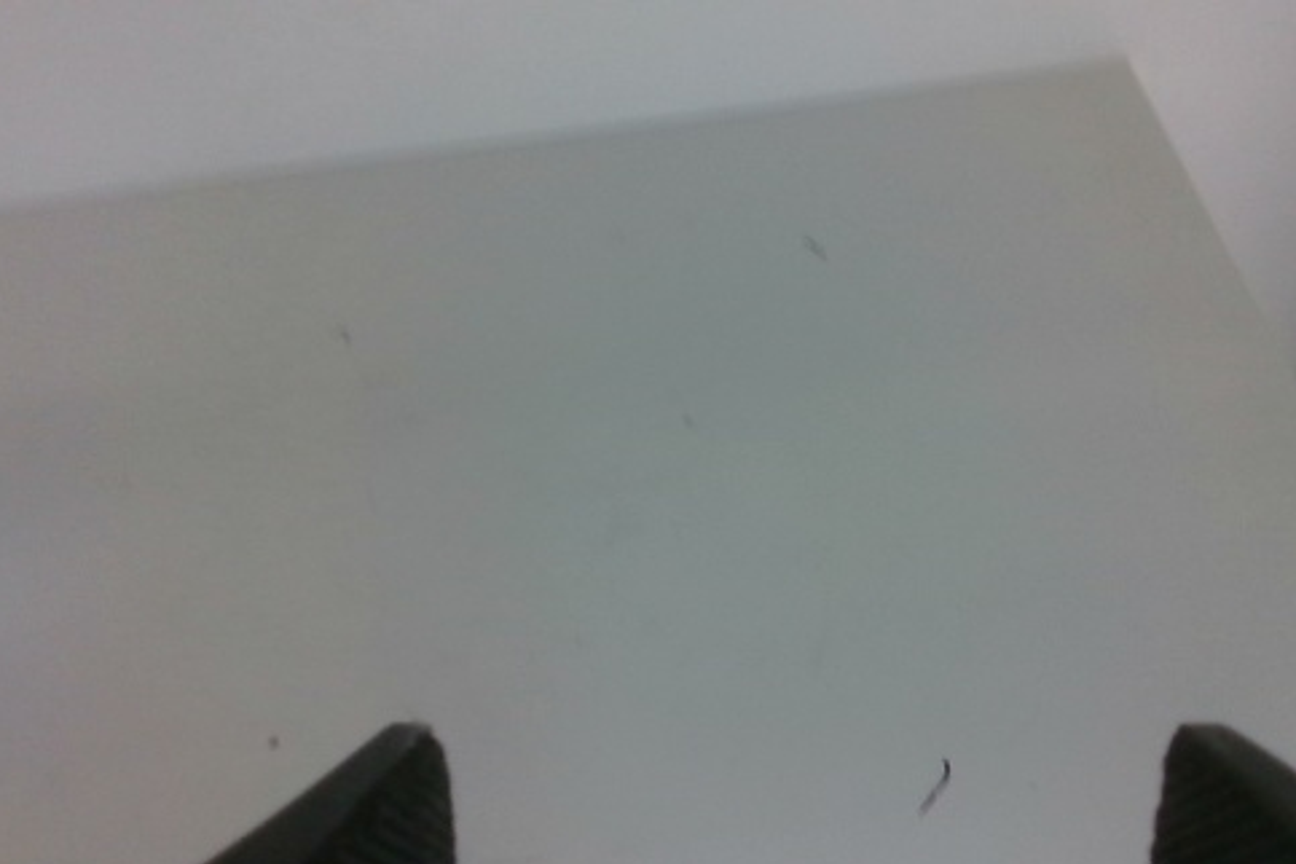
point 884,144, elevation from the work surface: 0.0 inches
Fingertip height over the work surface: 8.4 inches
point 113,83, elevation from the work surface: 2.3 inches
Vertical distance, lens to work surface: 12.7 inches
